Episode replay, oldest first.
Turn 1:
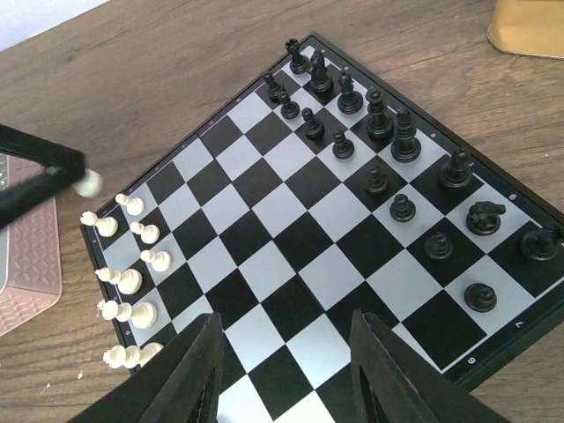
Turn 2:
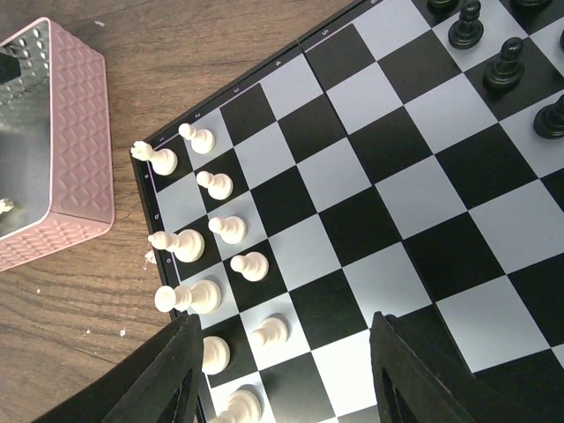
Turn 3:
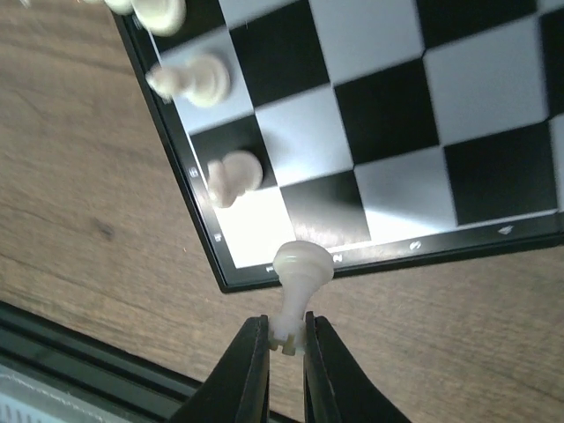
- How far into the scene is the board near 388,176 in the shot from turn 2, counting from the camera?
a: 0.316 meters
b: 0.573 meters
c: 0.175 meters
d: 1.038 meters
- c
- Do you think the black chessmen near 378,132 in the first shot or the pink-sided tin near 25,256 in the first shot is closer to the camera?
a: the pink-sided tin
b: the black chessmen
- b
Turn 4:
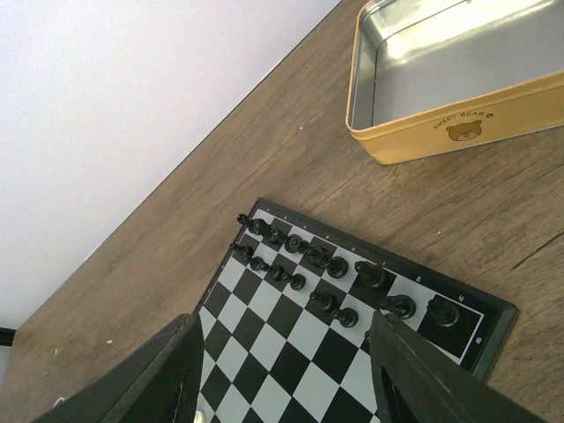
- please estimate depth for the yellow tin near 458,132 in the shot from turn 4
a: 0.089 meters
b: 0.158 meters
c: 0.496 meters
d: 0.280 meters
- d
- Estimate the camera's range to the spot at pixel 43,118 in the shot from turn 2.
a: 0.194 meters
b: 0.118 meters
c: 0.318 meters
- c
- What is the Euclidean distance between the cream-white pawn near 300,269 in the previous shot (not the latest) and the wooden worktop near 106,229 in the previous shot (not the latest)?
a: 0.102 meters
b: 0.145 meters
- b
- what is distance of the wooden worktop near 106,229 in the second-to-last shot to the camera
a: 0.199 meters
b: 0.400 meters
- a
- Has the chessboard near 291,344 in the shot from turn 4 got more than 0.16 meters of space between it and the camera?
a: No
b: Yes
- b
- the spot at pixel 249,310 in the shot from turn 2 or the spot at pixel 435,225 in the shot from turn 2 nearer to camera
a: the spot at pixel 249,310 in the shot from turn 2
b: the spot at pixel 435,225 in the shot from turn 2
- b
